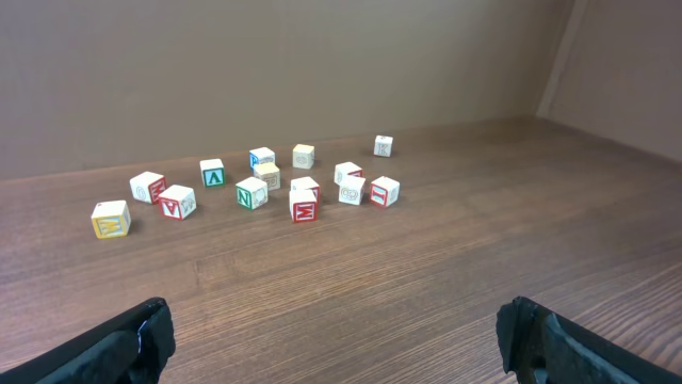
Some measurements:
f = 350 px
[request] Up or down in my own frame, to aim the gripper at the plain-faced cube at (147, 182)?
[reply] Down.
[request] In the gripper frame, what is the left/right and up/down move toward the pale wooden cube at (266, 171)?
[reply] 0.106 metres to the left; 0.117 metres down.
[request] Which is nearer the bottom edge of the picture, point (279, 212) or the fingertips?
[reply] The fingertips.
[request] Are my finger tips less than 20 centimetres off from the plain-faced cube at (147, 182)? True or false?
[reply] False.
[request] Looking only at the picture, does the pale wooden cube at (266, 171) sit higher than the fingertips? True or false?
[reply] True.
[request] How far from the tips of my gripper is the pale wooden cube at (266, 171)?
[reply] 0.416 metres.
